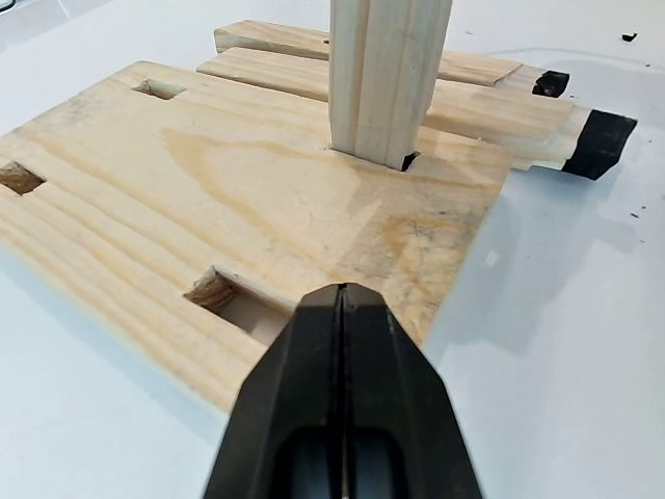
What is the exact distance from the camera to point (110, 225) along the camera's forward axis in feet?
0.404

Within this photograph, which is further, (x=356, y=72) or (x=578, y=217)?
(x=578, y=217)

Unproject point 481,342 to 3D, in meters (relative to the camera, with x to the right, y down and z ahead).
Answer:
(0.050, 0.025, 0.110)

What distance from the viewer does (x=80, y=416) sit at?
0.104 m

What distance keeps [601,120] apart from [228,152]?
170 millimetres

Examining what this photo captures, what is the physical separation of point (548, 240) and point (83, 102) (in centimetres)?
24.9

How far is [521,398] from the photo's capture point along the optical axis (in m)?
0.097

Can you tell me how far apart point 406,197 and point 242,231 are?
6.3 centimetres

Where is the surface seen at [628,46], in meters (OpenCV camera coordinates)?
(0.215, -0.168, 0.228)

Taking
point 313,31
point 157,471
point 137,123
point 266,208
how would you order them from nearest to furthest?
point 157,471 < point 266,208 < point 137,123 < point 313,31

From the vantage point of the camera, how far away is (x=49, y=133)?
0.160 meters

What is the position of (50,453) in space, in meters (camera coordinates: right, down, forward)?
(-0.090, 0.057, 0.097)

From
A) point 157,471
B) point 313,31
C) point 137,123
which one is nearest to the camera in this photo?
point 157,471

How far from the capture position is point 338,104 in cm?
11.9

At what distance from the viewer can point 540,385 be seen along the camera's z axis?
0.323 ft

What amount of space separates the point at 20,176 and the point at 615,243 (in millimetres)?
268

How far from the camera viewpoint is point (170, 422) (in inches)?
4.08

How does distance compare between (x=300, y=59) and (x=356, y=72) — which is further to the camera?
(x=300, y=59)

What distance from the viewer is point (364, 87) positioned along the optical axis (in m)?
0.110

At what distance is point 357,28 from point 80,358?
0.151m

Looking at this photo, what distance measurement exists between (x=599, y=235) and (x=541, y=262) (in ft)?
0.101

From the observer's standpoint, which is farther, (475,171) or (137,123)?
(137,123)

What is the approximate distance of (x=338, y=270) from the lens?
0.104 metres
